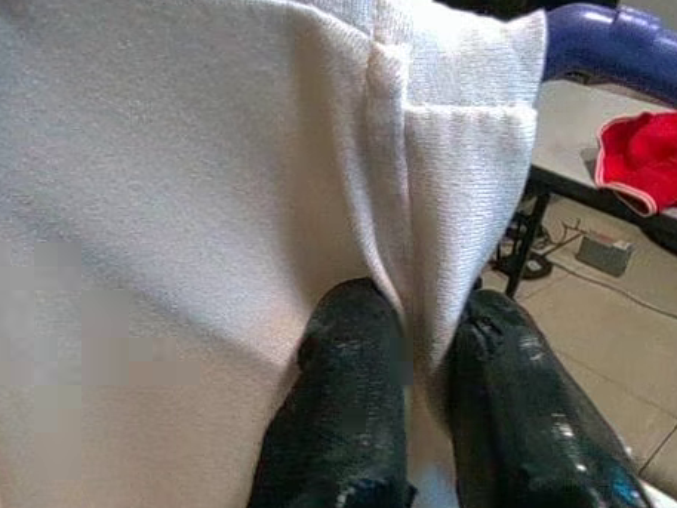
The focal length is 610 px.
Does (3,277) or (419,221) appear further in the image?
(3,277)

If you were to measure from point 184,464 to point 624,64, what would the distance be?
105 mm

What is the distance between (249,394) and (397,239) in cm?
4.1

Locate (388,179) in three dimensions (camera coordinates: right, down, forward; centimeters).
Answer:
(0.7, -1.0, 8.0)

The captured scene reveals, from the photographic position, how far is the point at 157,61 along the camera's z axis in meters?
0.09

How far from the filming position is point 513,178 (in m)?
0.08

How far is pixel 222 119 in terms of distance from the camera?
9.1 centimetres

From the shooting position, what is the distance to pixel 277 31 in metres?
0.08

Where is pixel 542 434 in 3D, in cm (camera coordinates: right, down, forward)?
(2.1, 1.9, 6.1)

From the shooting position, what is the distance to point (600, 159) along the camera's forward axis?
705mm

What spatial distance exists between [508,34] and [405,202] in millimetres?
26

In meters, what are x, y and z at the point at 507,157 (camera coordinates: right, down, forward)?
(0.022, -0.012, 0.077)

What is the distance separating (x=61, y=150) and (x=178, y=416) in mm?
52

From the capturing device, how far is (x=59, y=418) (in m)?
0.13

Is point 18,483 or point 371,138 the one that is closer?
point 371,138

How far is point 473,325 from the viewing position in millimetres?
79

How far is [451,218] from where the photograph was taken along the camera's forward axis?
0.08m

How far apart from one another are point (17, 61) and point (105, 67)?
17 mm

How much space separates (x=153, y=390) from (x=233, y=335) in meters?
0.02

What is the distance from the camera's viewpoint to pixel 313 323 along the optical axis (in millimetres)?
81
